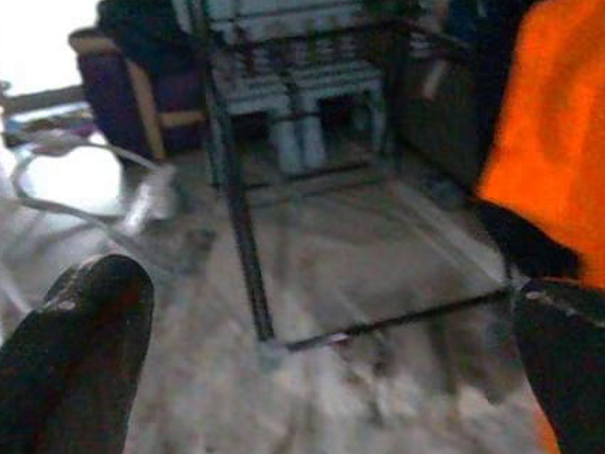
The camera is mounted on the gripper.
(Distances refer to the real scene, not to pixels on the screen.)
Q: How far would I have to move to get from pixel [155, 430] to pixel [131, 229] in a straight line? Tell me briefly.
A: Roughly 49.2 centimeters.
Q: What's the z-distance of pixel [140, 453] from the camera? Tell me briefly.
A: 97.8 centimeters from the camera.
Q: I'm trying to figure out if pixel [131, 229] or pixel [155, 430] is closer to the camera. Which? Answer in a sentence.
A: That would be pixel [155, 430].
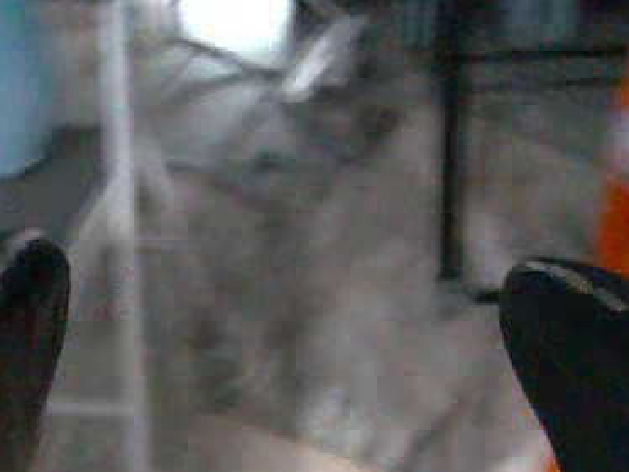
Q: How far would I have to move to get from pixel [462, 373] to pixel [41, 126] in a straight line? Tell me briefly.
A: Roughly 64.0 centimeters.
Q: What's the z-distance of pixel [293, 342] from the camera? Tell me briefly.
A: 102.3 centimeters from the camera.
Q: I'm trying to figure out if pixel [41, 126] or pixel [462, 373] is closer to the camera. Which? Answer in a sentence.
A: That would be pixel [41, 126].
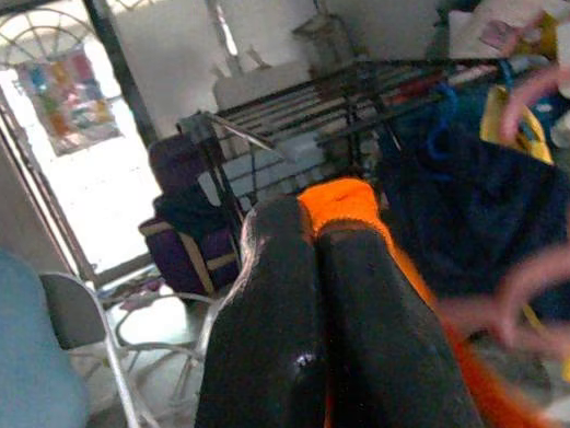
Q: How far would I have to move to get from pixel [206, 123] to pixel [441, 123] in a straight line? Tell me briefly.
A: Roughly 70.9 centimeters.
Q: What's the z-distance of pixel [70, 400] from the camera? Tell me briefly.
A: 84.5 centimeters from the camera.
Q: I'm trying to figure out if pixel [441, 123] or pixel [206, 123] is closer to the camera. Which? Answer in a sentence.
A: That would be pixel [441, 123].
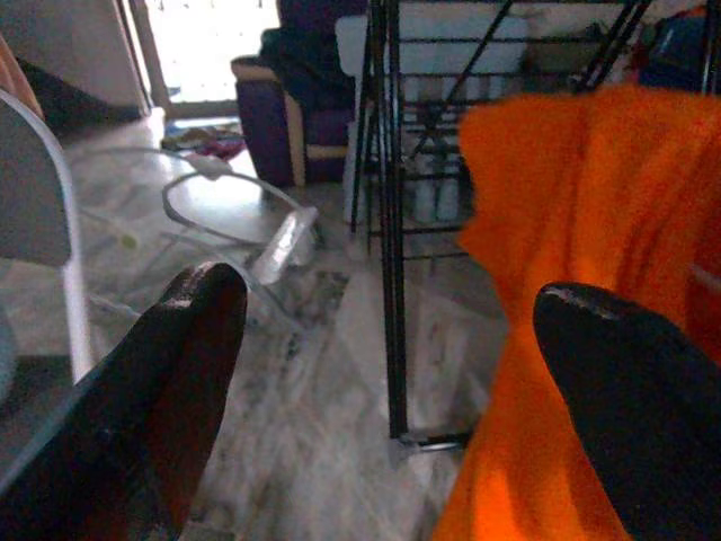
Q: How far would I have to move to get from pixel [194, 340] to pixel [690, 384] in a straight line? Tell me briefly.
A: Roughly 7.2 centimeters.
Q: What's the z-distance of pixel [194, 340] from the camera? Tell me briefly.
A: 7.1 centimeters from the camera.
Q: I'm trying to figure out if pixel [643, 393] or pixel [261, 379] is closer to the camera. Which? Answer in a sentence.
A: That would be pixel [643, 393].
